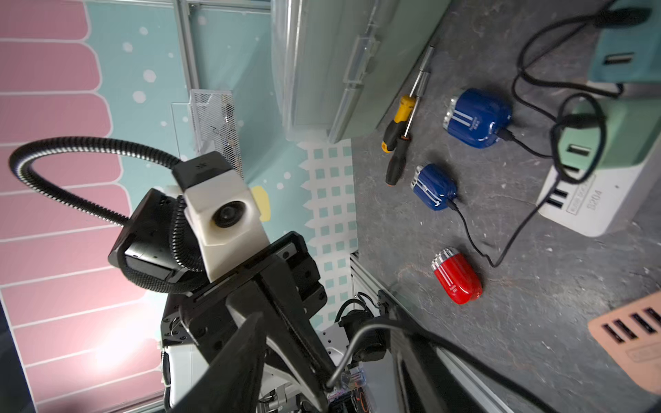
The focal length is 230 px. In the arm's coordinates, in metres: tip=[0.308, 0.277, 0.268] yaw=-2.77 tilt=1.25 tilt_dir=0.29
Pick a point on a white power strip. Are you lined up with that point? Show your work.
White power strip: pixel (595, 207)
Where the gripper would land if it went straight down: right of the picture
Offset right in the picture ≈ -0.027 m
Offset up in the picture ≈ 0.010 m
Picture right, in the arm's axes = (cos(yaw), sin(yaw)) = (cos(-2.77), sin(-2.77)) = (-0.932, -0.363)
Picture up, in the arm's axes = (-sin(yaw), cos(yaw)) = (0.363, -0.932)
Move = offset right × picture right + offset up × picture up = -0.027 × (-0.932, -0.363) + 0.010 × (0.363, -0.932) = (0.029, 0.000) m
Target = tip + move = (0.308, 0.277) + (0.029, 0.000) = (0.337, 0.277) m
Length of the move = √(0.029² + 0.000²) = 0.029 m
Lined up (within 0.02 m)? 0.029 ≥ 0.02, so no
